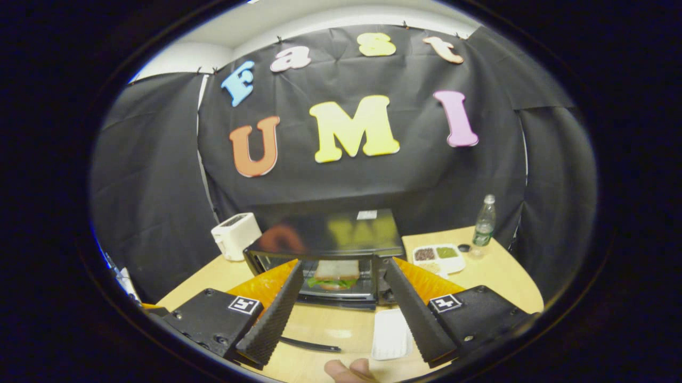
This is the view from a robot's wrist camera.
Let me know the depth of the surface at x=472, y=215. 654 millimeters
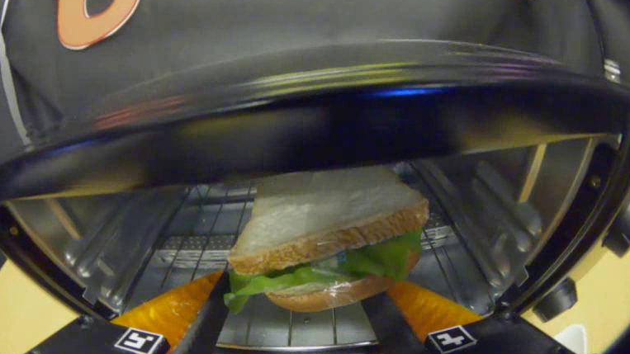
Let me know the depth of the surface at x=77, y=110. 348 millimeters
